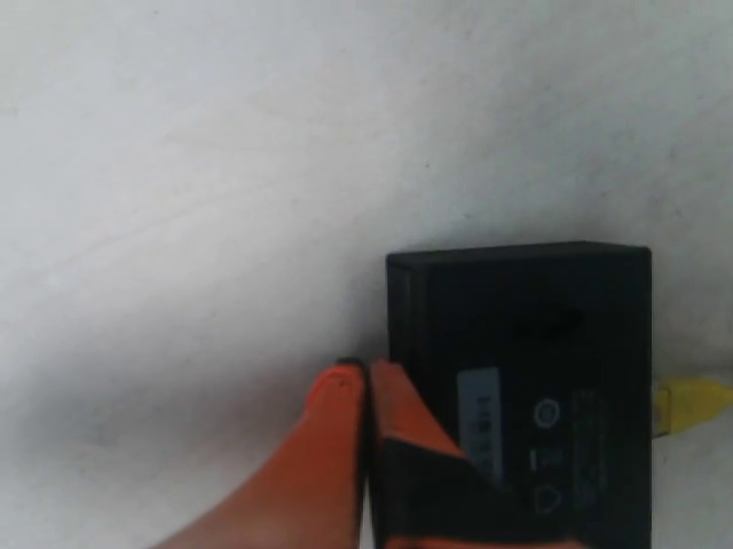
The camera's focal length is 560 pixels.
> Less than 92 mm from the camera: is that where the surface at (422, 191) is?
No.
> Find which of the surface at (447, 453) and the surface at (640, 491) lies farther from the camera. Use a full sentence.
Out of the surface at (447, 453) and the surface at (640, 491), the one further from the camera is the surface at (640, 491).
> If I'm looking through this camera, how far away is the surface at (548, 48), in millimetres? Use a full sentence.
From the lens, the surface at (548, 48) is about 147 mm away.
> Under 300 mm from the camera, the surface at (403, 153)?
Yes.
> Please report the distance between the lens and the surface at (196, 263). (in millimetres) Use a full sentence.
In camera coordinates, the surface at (196, 263) has a depth of 121 mm.
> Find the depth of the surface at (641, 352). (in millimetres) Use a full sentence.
The camera's distance to the surface at (641, 352) comes out to 123 mm.
